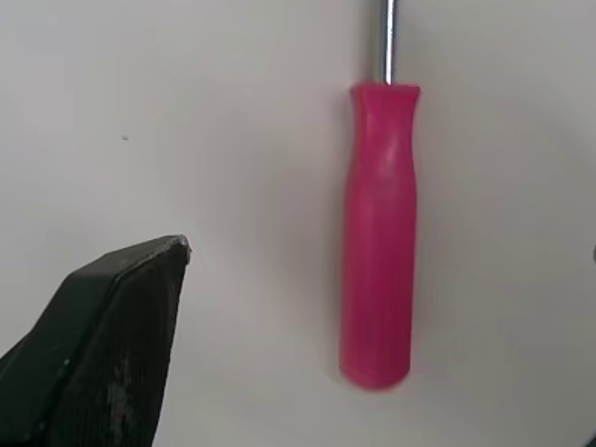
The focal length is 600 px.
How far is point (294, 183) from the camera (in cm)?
17.1
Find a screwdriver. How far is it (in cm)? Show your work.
Location: (382, 192)
Edges: (355, 109), (414, 111)
Apparent size = √((414 - 355)² + (111 - 109)²) = 59 px
Real size ≈ 1.6 cm
Depth = focal length · real size / apparent size = 600 · 1.6 / 59 = 16.3 cm
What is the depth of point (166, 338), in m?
0.090
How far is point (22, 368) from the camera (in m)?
0.061
